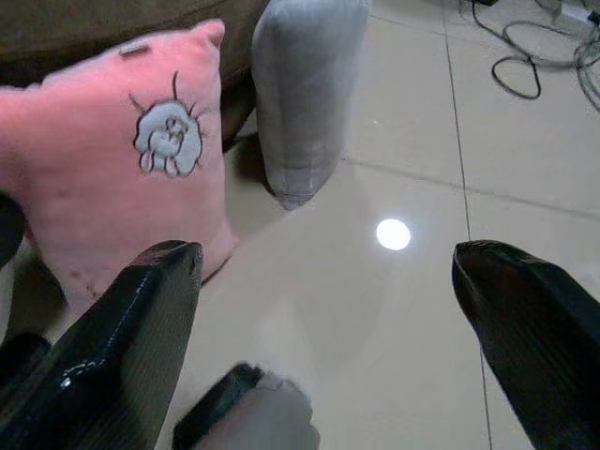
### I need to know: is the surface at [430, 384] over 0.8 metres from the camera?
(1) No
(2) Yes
(1) No

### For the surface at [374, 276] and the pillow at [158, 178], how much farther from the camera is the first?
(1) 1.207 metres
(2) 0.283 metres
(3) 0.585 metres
(2) 0.283 metres

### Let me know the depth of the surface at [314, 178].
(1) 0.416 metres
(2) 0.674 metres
(2) 0.674 metres

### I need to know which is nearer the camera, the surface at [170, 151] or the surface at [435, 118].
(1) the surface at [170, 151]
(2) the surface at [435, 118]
(1) the surface at [170, 151]

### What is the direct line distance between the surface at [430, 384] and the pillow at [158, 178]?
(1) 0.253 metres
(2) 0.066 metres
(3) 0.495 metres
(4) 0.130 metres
(3) 0.495 metres

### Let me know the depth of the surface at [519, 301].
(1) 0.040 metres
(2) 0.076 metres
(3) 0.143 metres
(2) 0.076 metres

